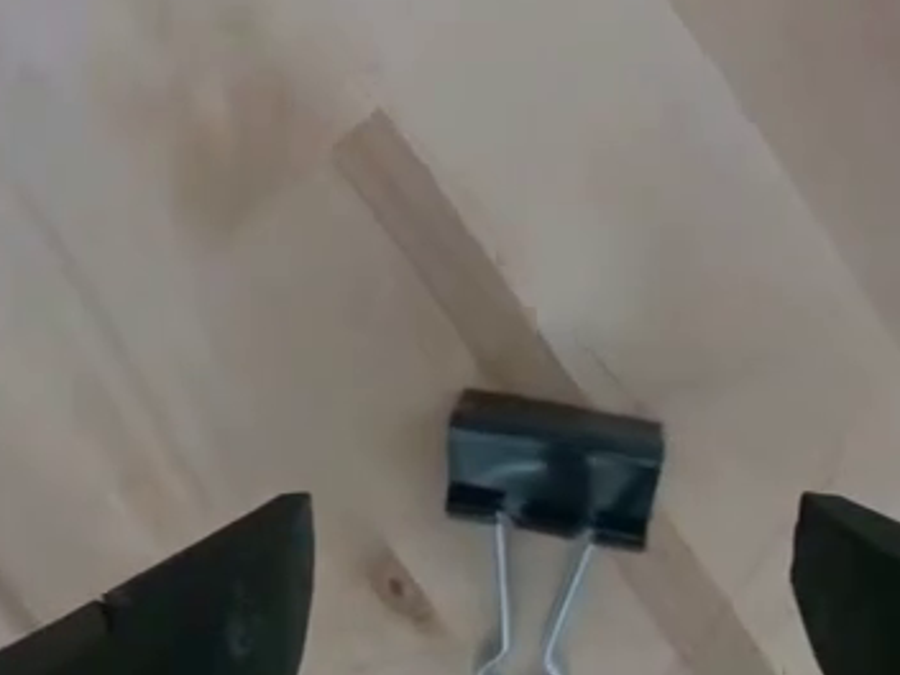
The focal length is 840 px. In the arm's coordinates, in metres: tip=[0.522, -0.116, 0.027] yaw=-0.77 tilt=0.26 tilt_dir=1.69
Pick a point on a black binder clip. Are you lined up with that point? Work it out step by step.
Black binder clip: pixel (556, 464)
Where the gripper would land: (584, 492)
Gap right in the picture ≈ -0.004 m
Gap up in the picture ≈ 0.004 m
Picture right, in the arm's axes = (cos(yaw), sin(yaw)) = (cos(-0.77), sin(-0.77)) = (0.718, -0.696)
Picture up, in the arm's axes = (-sin(yaw), cos(yaw)) = (0.696, 0.718)
Move = gap right · picture right + gap up · picture up = -0.004 · (0.718, -0.696) + 0.004 · (0.696, 0.718) = (0.000, 0.006) m
Target = tip + move = (0.522, -0.116) + (0.000, 0.006) = (0.522, -0.110) m
Length of the move = √(0.000² + 0.006²) = 0.006 m
Lined up (within 0.02 m)? 0.006 < 0.02, so yes
